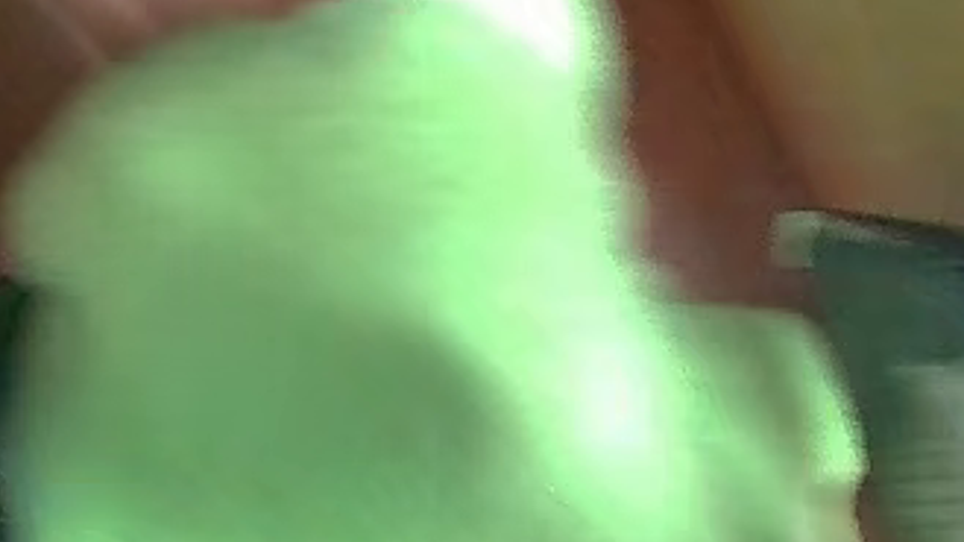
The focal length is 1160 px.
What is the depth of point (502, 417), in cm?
8.4
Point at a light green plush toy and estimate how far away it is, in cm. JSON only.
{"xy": [335, 470], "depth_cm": 8.2}
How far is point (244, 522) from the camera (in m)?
0.083
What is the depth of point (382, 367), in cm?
8.6
